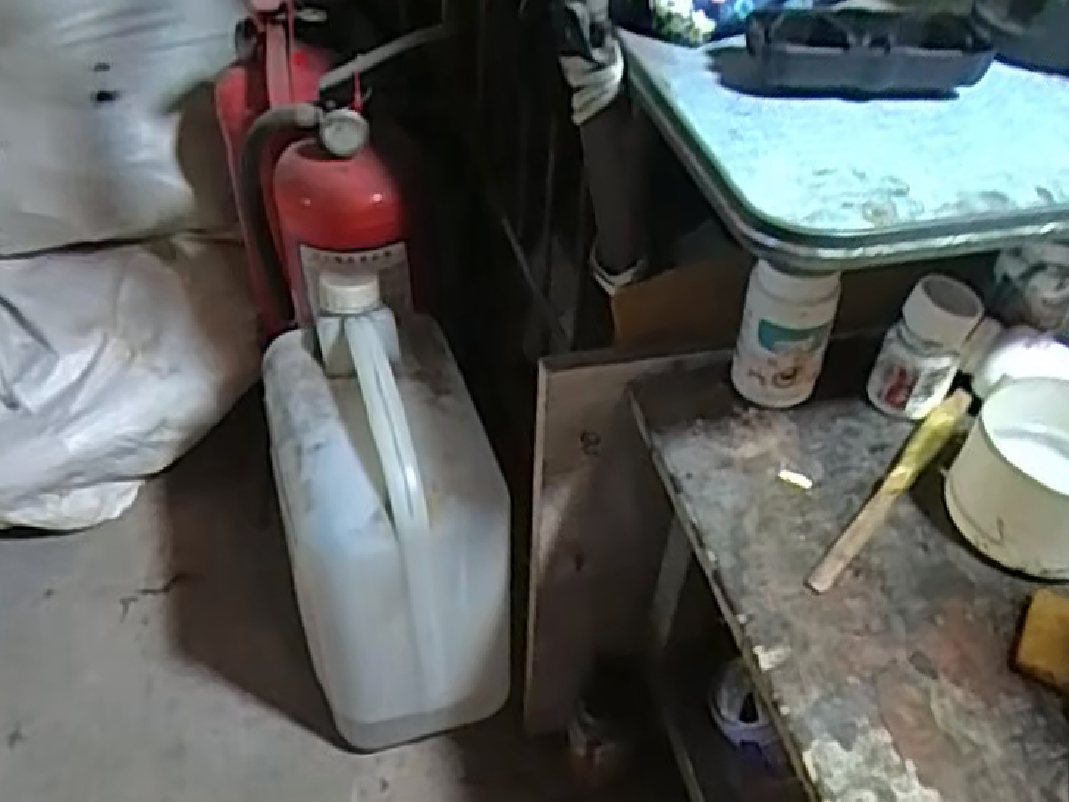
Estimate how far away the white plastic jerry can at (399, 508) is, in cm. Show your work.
Endpoints: (347, 270), (433, 734)
Real size ≈ 36.6 cm
Size in the image = sqrt((433 - 347)^2 + (734 - 270)^2) = 472 px
Focal length ≈ 1040 px
Distance = focal length * real size / size in the image = 1040 * 36.6 / 472 = 80.6 cm
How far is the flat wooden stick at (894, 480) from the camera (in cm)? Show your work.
Endpoints: (967, 392), (810, 587)
Real size ≈ 13.6 cm
Size in the image = sqrt((967 - 810)^2 + (587 - 392)^2) = 250 px
Distance = focal length * real size / size in the image = 1040 * 13.6 / 250 = 56.6 cm
